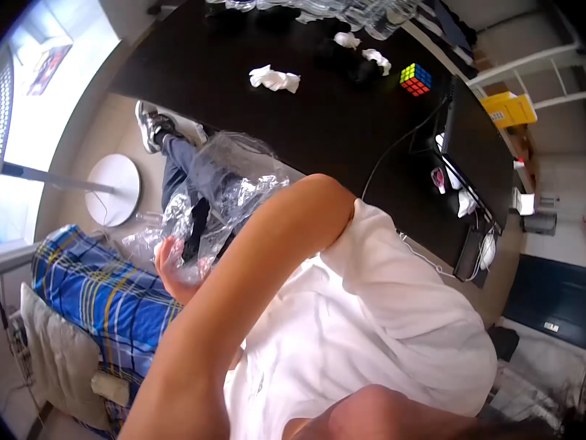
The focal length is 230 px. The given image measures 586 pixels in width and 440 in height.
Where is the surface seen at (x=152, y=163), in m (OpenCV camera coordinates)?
(-0.643, -0.268, 0.868)

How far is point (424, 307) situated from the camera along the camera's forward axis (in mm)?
171

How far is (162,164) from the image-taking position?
2.827ft

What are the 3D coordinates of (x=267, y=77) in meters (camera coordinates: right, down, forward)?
(-0.044, -0.244, 0.330)

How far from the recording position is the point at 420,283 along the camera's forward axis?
0.179m

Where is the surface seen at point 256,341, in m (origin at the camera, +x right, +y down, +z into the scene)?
(-0.072, 0.239, 0.396)

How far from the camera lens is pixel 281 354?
0.344 m

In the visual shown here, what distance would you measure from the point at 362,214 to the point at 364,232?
0.86 inches

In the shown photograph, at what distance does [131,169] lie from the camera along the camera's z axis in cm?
81.4

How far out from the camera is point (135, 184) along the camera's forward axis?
0.833 meters

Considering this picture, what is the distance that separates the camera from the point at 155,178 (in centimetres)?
88.1

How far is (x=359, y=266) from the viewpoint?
208 mm

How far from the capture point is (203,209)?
0.449m
